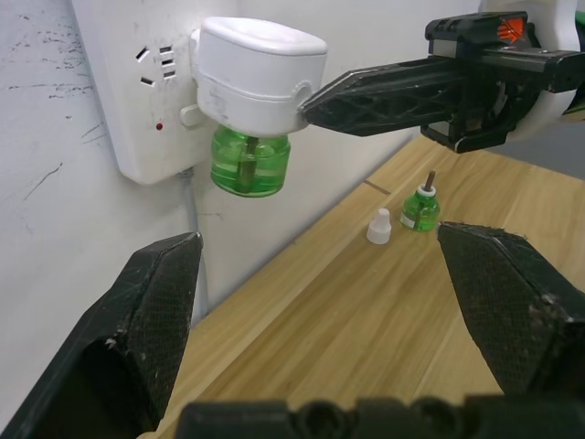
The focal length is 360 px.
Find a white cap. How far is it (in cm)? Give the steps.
Position in the image: (378, 227)
Edges: (378, 209), (378, 244)
Size in pixels = 244 - 209 = 35 px
Physical size ≈ 4.1 cm
Depth = focal length * physical size / size in pixels = 360 * 4.1 / 35 = 42.2 cm
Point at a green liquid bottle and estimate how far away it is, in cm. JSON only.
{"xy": [249, 163], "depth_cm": 18.3}
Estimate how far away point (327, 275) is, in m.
0.387
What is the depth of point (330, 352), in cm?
31.7
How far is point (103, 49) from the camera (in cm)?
16.2
